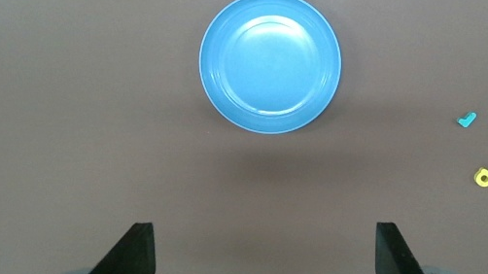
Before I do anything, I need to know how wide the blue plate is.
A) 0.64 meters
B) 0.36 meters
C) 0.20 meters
C) 0.20 meters
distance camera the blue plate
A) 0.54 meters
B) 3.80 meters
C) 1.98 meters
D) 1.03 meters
A) 0.54 meters
